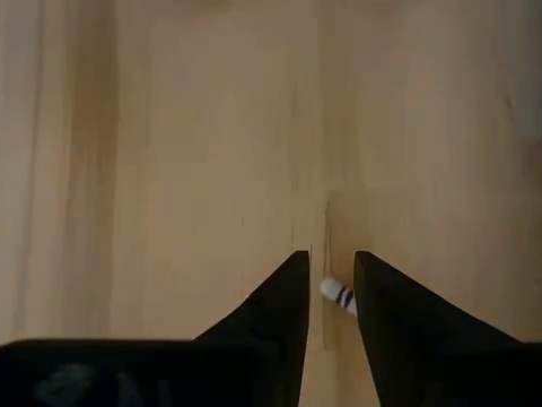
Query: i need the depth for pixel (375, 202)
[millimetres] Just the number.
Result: 169
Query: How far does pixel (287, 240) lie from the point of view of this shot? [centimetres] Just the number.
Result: 17.6
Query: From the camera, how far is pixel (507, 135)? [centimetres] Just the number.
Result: 16.0
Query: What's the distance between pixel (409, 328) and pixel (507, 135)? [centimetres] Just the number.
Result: 13.8
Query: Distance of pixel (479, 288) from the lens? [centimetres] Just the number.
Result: 15.3
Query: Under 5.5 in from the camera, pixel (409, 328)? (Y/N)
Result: Y
